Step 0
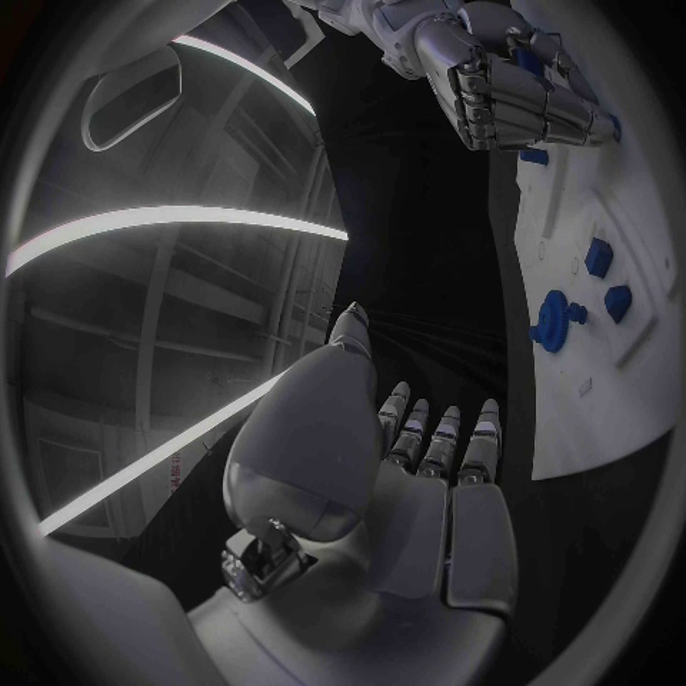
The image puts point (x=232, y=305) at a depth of 189.4 cm.
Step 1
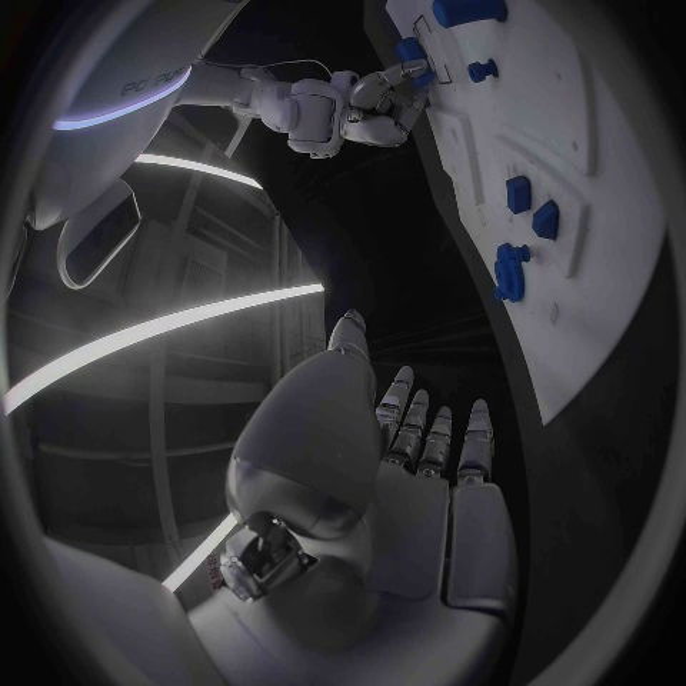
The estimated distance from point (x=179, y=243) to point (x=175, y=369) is 118.1 cm.
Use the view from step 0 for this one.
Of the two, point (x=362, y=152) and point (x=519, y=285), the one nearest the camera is point (x=519, y=285).
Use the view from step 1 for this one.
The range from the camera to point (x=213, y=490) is 181.1 cm.
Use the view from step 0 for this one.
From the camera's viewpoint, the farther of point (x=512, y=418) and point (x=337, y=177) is point (x=337, y=177).
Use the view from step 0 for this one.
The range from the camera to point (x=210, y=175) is 152.6 cm.
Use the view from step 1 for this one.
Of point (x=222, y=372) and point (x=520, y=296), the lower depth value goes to point (x=520, y=296).
